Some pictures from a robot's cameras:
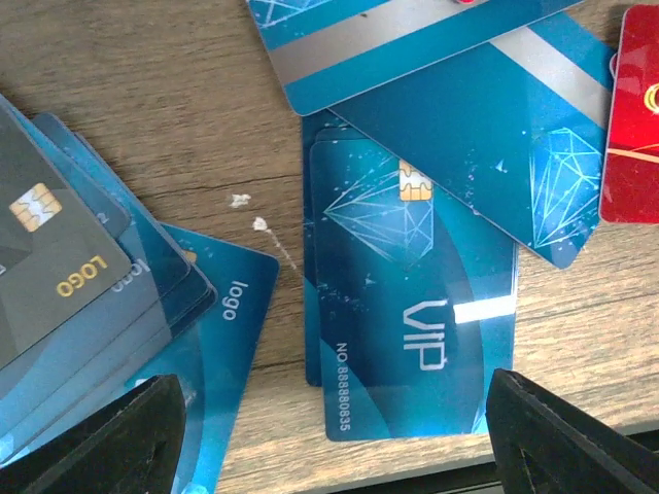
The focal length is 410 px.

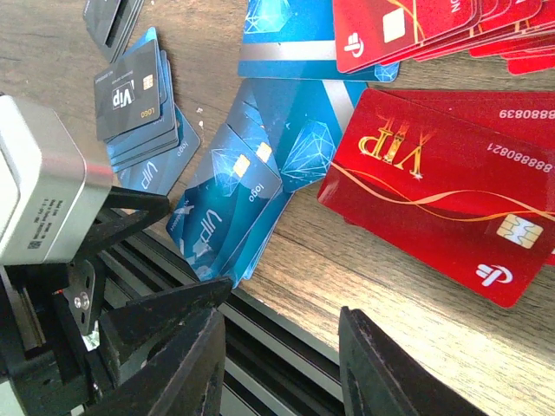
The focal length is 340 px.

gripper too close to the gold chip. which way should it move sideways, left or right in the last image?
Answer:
Left
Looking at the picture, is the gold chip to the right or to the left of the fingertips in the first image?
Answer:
Left
